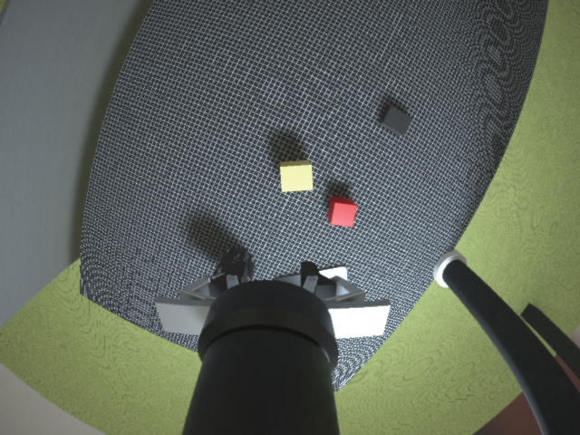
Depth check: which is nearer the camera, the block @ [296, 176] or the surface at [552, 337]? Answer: the block @ [296, 176]
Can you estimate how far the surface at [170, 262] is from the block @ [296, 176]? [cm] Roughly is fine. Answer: 33 cm
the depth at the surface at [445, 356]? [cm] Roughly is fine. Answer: 176 cm
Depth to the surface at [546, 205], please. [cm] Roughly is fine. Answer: 134 cm
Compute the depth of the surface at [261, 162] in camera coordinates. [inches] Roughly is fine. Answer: 19 in
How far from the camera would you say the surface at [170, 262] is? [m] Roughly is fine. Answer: 0.54 m
